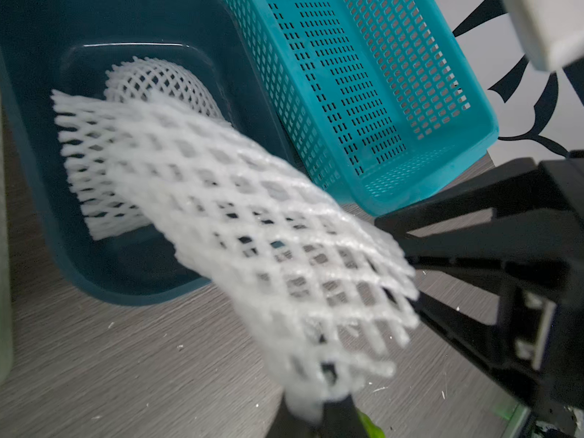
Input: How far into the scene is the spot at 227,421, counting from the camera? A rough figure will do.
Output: 8 in.
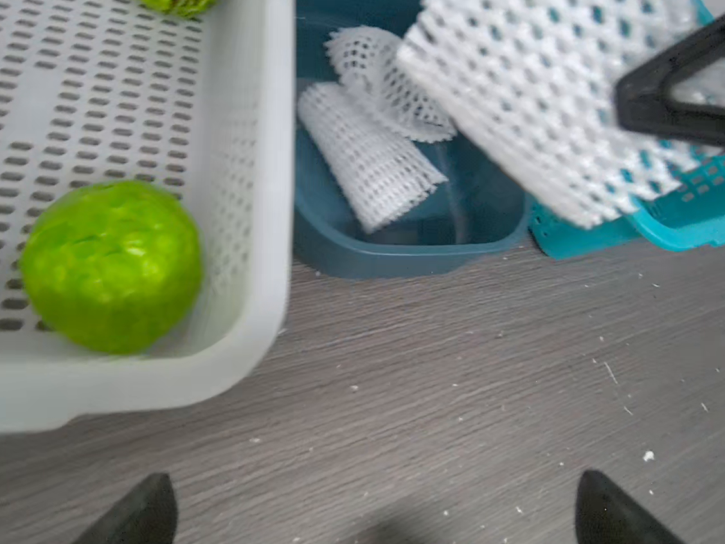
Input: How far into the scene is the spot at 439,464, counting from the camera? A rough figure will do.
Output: 10 in.
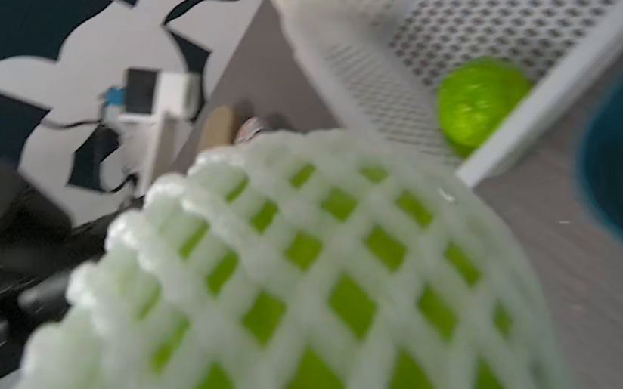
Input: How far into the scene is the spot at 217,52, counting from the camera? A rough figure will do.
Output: 30 in.
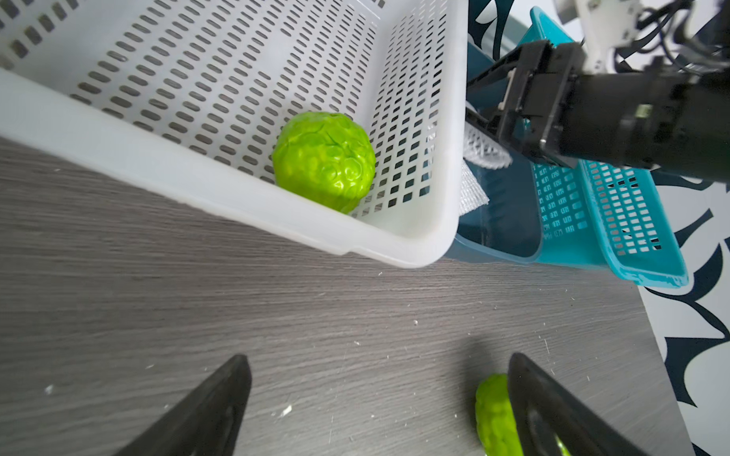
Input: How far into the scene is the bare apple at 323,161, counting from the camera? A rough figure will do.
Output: 6 in.
